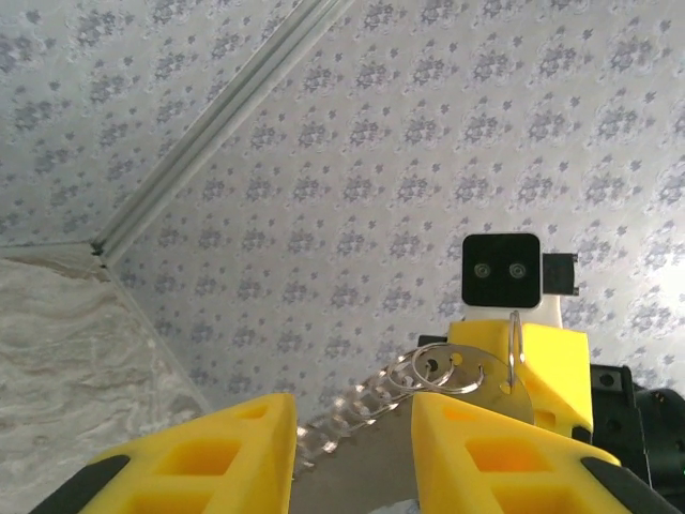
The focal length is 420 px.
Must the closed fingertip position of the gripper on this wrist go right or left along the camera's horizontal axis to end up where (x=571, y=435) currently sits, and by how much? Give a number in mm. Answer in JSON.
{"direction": "right", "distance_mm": 75}

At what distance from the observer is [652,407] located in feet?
0.784

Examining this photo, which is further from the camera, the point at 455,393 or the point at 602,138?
the point at 602,138

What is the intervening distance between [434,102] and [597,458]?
0.621 meters

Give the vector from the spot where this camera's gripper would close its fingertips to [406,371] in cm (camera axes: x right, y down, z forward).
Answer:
(1.9, 0.4, 5.0)

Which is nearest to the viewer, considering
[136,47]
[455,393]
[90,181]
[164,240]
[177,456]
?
[177,456]

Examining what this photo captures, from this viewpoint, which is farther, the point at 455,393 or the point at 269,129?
the point at 269,129

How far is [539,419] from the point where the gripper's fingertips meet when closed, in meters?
0.084

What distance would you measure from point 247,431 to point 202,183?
0.729 metres

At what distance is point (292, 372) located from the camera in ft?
2.379

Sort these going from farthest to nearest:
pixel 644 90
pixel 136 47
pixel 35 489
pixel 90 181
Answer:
pixel 90 181 > pixel 644 90 > pixel 136 47 > pixel 35 489

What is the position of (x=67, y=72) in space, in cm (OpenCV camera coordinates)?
(-31.7, -21.0, 47.0)

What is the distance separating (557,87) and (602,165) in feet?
0.404

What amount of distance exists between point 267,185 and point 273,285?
16.9cm

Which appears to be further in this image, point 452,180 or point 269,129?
point 269,129

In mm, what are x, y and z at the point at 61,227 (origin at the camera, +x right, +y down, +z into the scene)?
(-472, -50, 685)

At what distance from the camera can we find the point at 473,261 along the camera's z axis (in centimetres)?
23.4

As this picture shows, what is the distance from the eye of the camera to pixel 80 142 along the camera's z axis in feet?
1.861

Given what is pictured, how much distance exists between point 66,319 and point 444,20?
702 mm

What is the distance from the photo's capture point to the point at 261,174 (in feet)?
2.326

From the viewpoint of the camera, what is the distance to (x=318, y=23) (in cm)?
64.4

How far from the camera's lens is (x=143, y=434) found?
1.913ft

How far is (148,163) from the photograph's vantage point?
70.4 centimetres

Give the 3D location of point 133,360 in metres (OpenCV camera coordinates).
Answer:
(-0.334, 0.160, 0.650)

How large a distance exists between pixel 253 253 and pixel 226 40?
33.0cm

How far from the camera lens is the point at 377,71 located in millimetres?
639

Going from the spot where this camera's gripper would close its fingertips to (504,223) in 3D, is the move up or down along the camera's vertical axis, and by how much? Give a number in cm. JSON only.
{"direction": "up", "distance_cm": 8.5}
